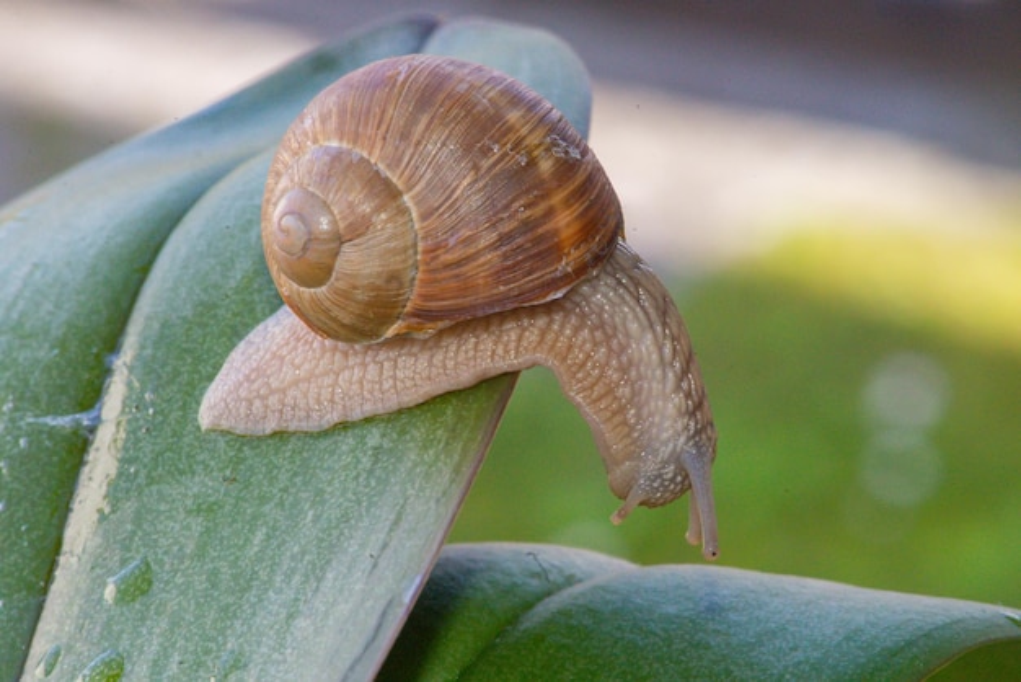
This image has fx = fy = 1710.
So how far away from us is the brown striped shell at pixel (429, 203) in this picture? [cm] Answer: About 19.1cm.
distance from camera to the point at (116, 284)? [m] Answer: Maybe 0.202m.
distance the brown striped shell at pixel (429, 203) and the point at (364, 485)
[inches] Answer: Just about 1.4in.
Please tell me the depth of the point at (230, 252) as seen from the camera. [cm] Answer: 20.1cm, roughly.
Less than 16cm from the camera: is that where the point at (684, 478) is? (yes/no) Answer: no
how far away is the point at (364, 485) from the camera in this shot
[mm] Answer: Depth: 175mm.
